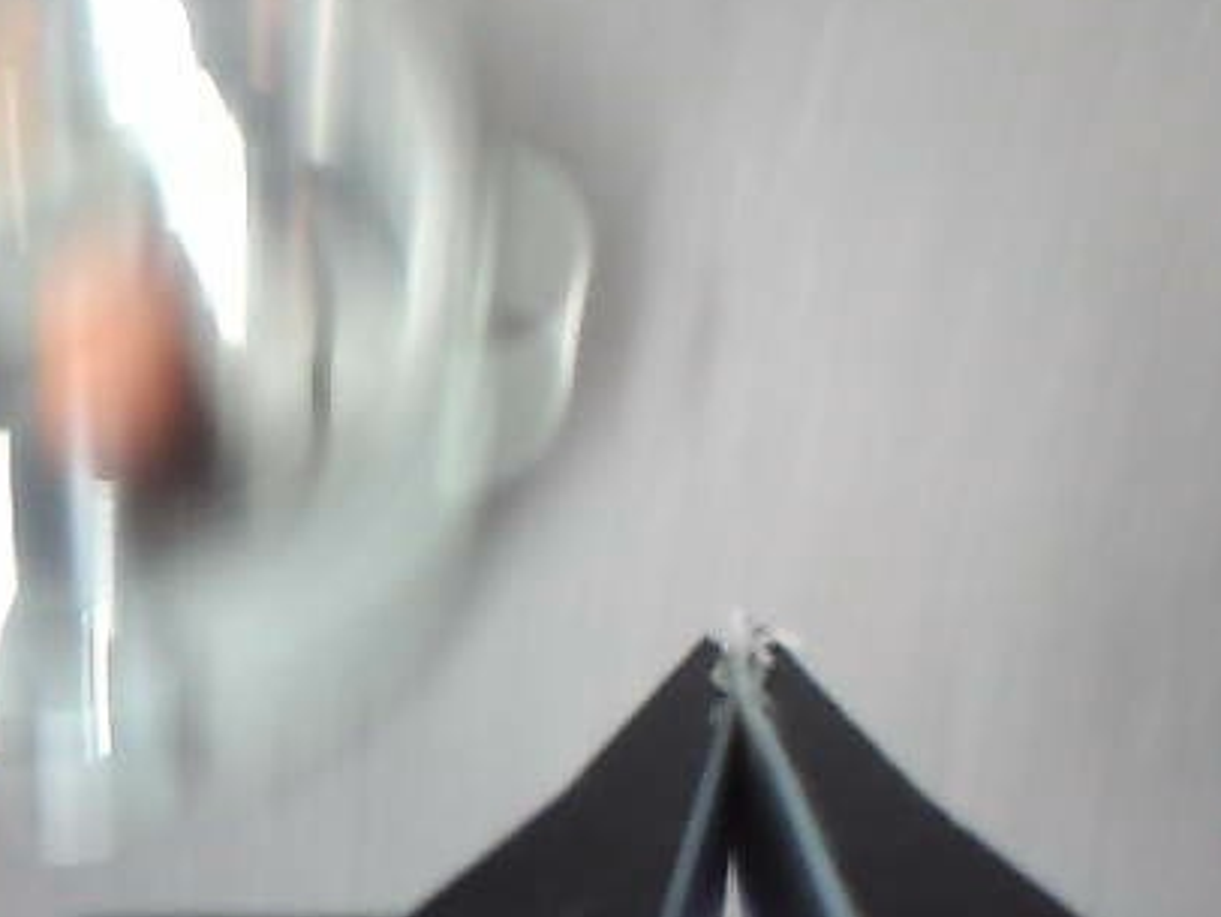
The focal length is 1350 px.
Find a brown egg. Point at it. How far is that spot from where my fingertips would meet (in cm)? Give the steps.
Where the fingertips would meet: pixel (750, 669), depth ~ 13.4 cm
Brown egg: pixel (115, 353), depth ~ 46.4 cm
Forward = object depth - fingertip depth = 46.4 - 13.4 = 33.0 cm
Right of the fingertips ~ -21.7 cm
Down from the fingertips ~ -4.5 cm
Distance = sqrt(forward**2 + right**2 + down**2) = sqrt(33.0**2 + (-21.7)**2 + (-4.5)**2) = 39.8 cm
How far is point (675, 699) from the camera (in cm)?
11.1
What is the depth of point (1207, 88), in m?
0.64
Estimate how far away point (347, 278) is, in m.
0.47
